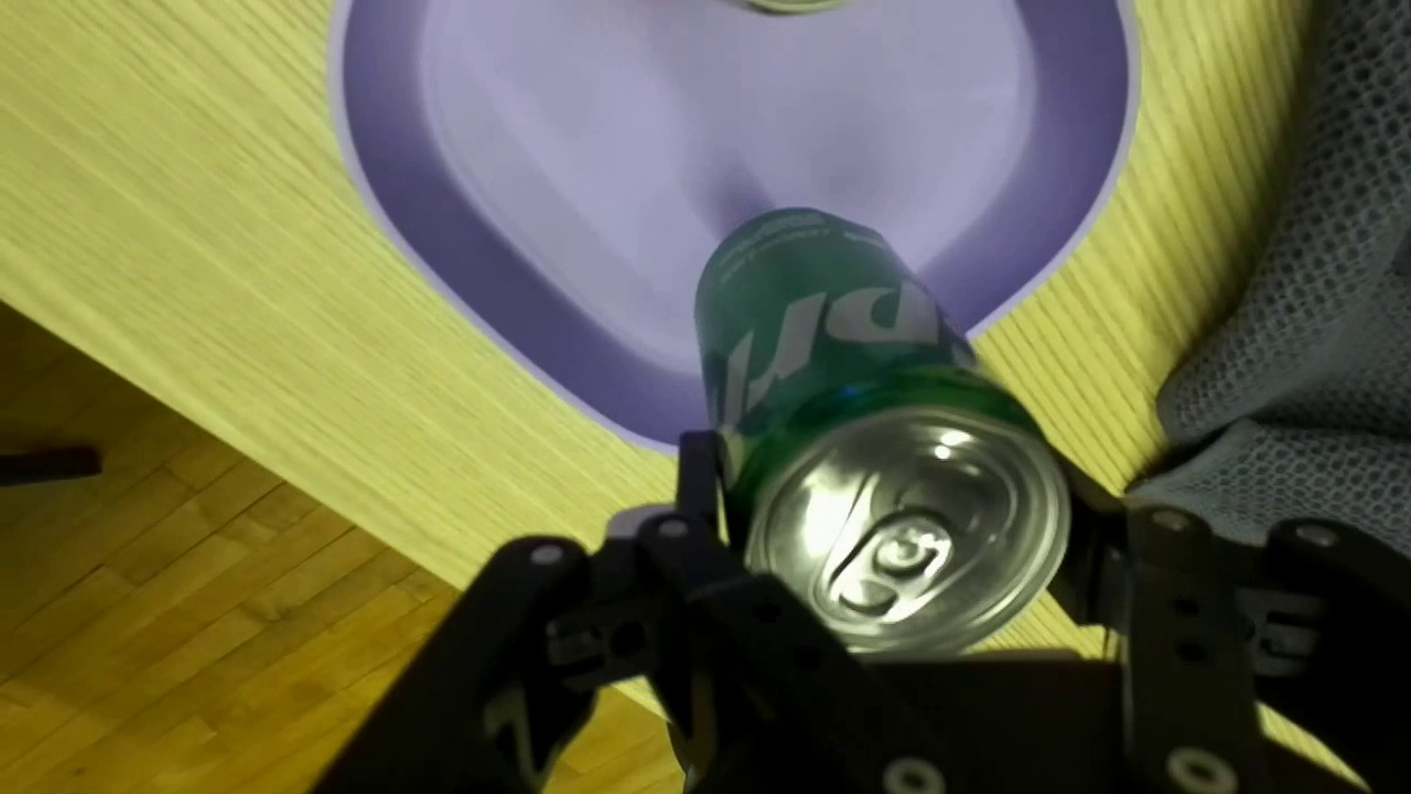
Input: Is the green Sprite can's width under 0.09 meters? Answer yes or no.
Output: yes
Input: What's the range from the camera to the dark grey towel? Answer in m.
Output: ~0.279 meters
